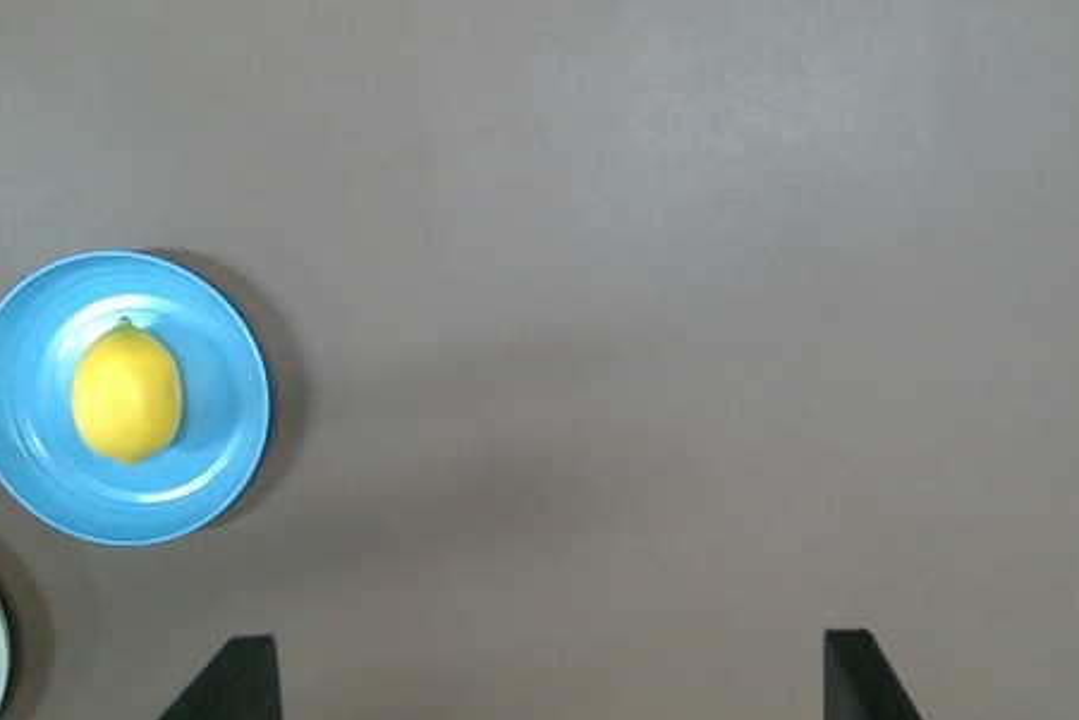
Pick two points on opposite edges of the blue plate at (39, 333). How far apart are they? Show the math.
Actual span ≈ 20.0 cm
Edges: (120, 252), (120, 544)
Span in pixels = 544 - 252 = 292 px
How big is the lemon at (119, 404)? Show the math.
Actual span ≈ 7.4 cm
Edges: (84, 440), (170, 354)
Span in pixels = √((170 - 84)² + (440 - 354)²) = 122 px
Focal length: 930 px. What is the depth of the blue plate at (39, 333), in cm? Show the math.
Distance from the camera = focal length × actual span / span in pixels = 930 × 20.0 / 292 = 63.7 cm
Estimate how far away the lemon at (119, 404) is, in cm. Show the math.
Distance from the camera = focal length × actual span / span in pixels = 930 × 7.4 / 122 = 56.4 cm
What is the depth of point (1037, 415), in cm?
63.6
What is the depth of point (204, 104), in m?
0.619
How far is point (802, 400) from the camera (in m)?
0.636
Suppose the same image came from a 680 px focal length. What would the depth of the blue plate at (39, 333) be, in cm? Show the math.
Distance from the camera = focal length × actual span / span in pixels = 680 × 20.0 / 292 = 46.6 cm
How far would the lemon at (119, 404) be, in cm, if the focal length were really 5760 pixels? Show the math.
Distance from the camera = focal length × actual span / span in pixels = 5760 × 7.4 / 122 = 349.4 cm
